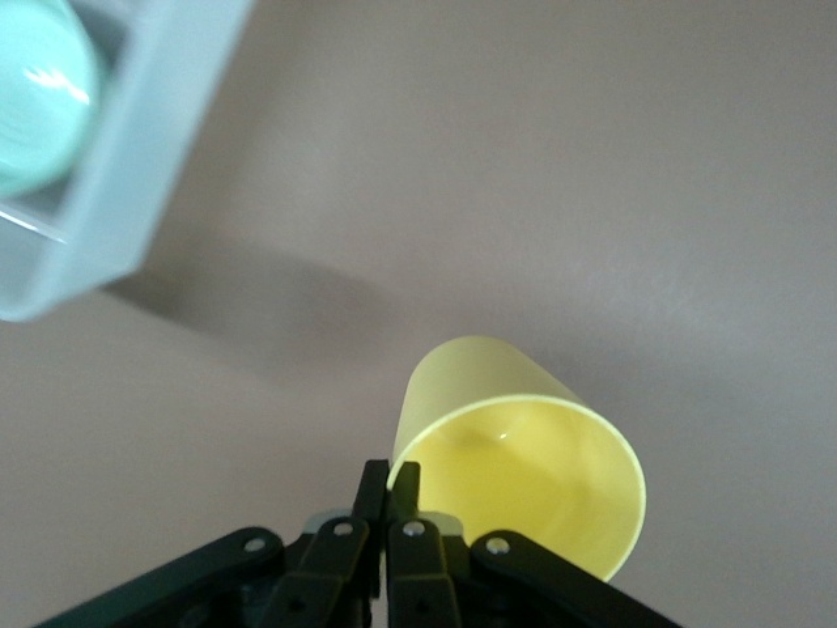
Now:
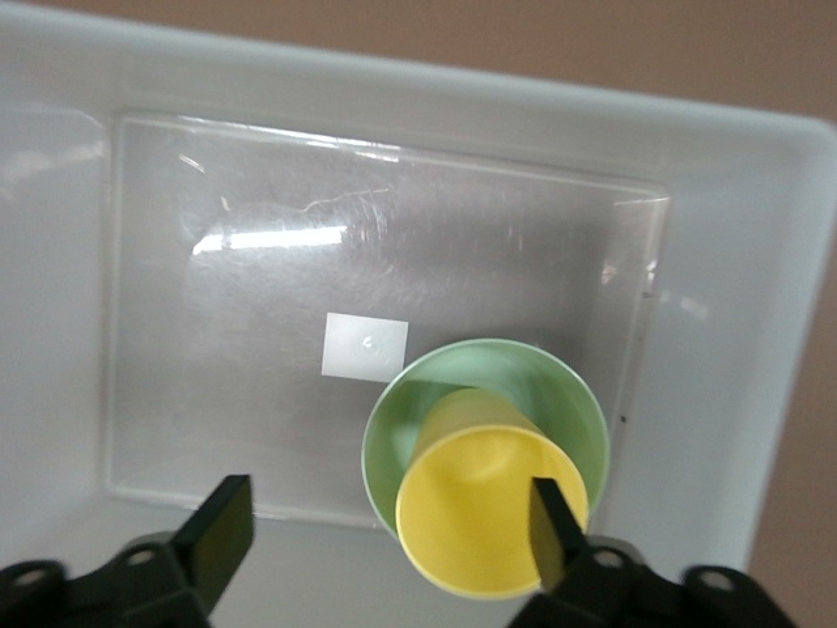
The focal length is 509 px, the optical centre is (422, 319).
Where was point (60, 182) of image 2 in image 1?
out of view
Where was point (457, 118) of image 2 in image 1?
out of view
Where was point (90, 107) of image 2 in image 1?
out of view
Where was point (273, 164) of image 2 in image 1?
out of view
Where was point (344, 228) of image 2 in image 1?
out of view
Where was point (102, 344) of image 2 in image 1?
out of view
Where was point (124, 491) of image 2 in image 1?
out of view
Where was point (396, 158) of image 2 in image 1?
out of view
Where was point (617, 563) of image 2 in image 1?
on the gripper
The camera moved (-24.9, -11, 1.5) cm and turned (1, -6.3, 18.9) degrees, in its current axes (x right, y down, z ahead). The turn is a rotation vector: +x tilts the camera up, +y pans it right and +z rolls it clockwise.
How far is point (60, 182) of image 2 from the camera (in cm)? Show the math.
Match in image 1: out of view, so can't triangulate
Depth by eye ≈ 23.9 cm
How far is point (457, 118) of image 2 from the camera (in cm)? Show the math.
Match in image 1: out of view, so can't triangulate
Depth by eye ≈ 21.3 cm
